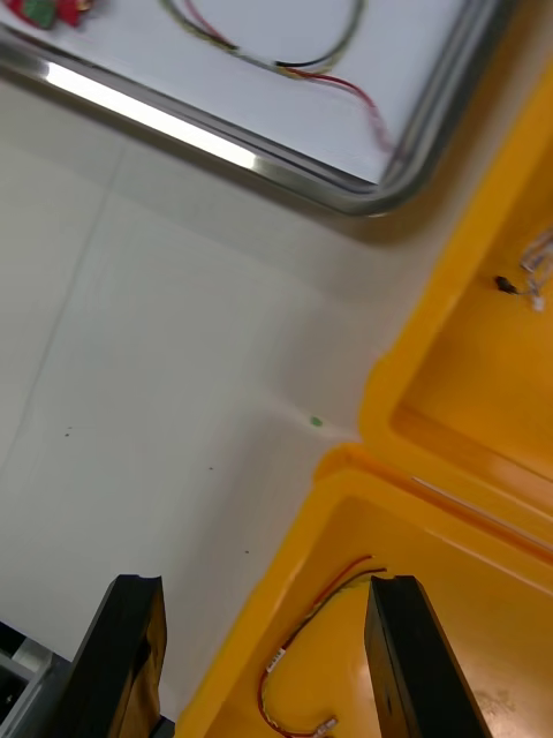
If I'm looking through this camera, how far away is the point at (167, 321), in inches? about 11.9 inches
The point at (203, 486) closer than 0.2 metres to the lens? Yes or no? no
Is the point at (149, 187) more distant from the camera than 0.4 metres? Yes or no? no
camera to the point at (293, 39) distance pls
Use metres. about 0.263 metres
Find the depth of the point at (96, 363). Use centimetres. about 31.5 centimetres
